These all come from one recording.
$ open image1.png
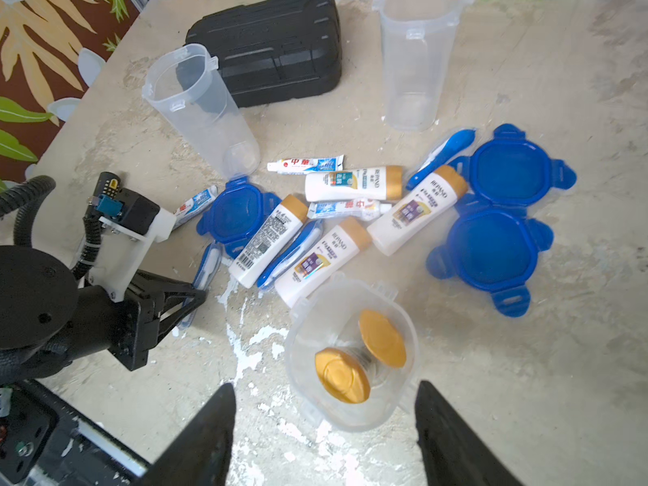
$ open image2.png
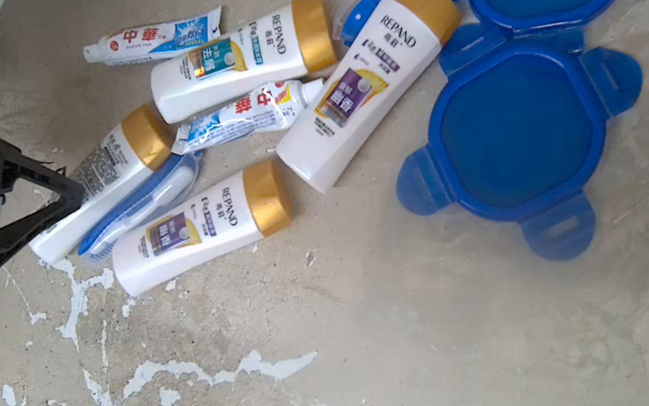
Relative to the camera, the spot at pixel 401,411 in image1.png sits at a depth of 11 inches.
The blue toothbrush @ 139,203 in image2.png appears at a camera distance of 12 inches.
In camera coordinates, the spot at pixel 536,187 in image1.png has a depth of 12 inches.
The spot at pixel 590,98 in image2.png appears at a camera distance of 10 inches.
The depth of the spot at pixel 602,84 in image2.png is 10 inches.
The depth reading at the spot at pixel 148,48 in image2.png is 13 inches.
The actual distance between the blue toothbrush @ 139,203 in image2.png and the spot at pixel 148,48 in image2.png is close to 4 inches.
